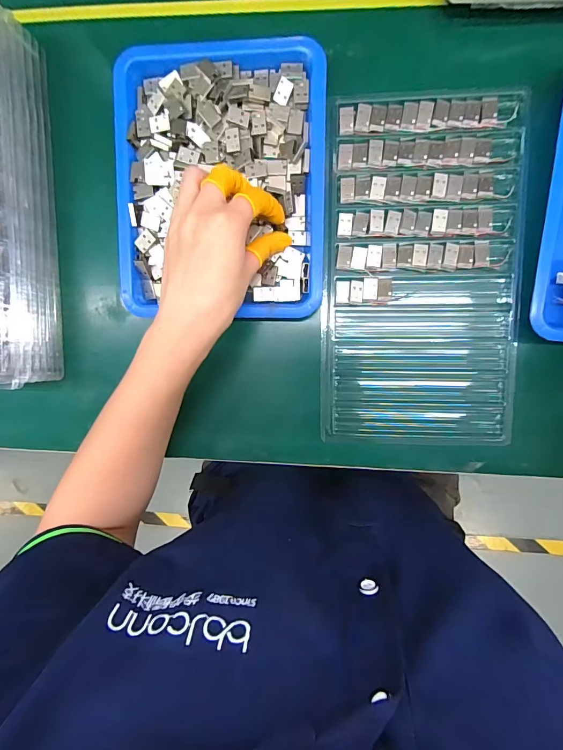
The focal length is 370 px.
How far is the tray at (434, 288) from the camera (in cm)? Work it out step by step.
Edges: (439, 95), (421, 445)
Real size ~ 30.0 cm
Size in pixels = sqrt((439 - 421)**2 + (445 - 95)**2) = 350 px
Distance from the camera = focal length * real size / size in pixels = 370 * 30.0 / 350 = 31.7 cm
